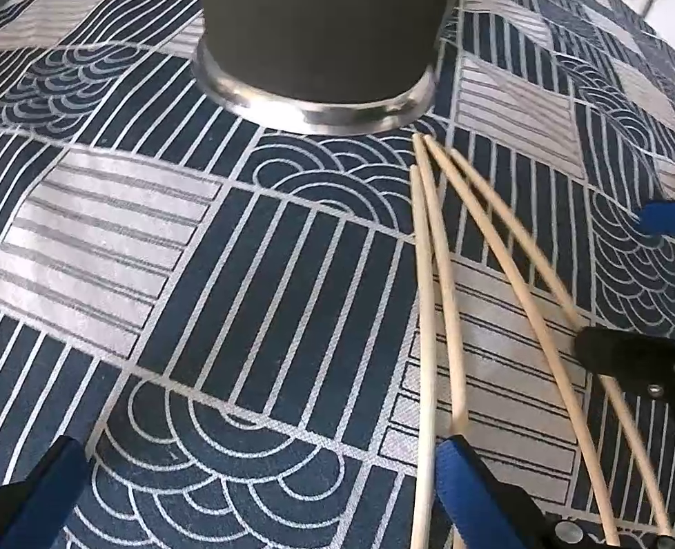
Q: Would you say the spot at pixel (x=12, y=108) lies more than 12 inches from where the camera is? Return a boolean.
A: False
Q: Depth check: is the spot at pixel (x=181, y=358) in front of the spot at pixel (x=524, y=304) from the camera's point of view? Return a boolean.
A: True
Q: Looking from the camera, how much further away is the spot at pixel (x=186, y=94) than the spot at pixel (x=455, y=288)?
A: 1.0 inches
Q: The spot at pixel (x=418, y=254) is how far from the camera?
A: 5.7 inches
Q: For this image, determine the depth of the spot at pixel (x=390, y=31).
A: 5.4 inches
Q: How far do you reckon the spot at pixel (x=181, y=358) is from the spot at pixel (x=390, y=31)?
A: 5.3 inches
